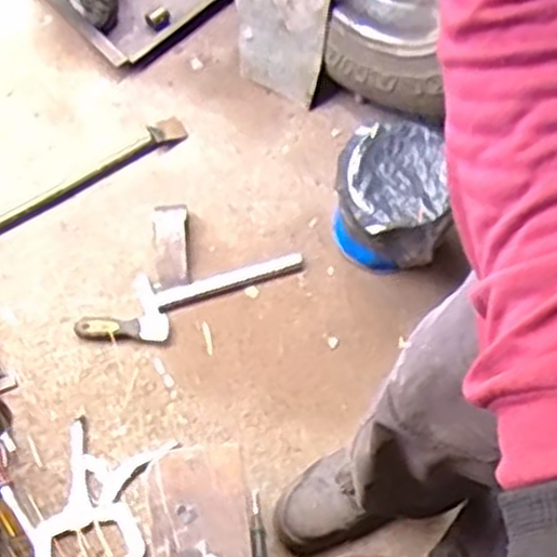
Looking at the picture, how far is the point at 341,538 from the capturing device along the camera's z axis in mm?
1252

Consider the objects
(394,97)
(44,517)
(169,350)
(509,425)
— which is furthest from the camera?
(394,97)

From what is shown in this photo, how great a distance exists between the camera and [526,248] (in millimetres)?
330

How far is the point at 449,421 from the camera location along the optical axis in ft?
2.179

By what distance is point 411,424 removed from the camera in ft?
2.284

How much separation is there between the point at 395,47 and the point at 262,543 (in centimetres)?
84.0

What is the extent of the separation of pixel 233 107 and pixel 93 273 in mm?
438

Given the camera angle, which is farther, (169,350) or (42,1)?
(42,1)

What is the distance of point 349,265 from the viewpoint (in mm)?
1481

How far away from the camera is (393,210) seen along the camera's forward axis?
1315 mm

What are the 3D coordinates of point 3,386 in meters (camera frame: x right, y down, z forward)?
(-0.449, 0.176, 1.322)

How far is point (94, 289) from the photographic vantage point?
1.415 metres

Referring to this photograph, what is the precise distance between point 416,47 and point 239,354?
574 millimetres

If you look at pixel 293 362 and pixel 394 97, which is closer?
pixel 293 362

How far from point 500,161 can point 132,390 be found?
1090mm

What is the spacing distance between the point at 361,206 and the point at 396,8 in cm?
37.3

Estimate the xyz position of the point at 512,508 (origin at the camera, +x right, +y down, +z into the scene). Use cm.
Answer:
(8.7, 8.7, 31.6)

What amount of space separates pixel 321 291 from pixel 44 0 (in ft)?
2.604

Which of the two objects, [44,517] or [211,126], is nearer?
[44,517]

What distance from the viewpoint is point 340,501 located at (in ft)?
3.981

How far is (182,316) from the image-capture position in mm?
1395

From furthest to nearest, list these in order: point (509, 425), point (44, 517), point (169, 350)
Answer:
point (169, 350) > point (44, 517) > point (509, 425)

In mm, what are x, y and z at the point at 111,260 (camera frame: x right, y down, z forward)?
(-292, -32, 1450)
